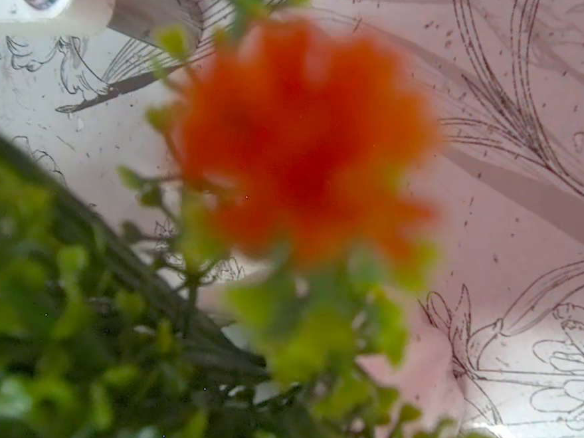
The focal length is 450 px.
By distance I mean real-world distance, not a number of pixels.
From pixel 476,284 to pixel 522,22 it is 9 centimeters.
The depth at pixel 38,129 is 30 centimeters.
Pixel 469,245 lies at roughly 15 centimeters from the camera.
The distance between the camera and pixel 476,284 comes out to 15 centimeters.
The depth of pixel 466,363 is 15 centimeters.
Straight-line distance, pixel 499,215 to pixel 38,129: 27 centimeters.
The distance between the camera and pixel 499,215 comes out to 15 centimeters.
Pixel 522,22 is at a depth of 14 centimeters.
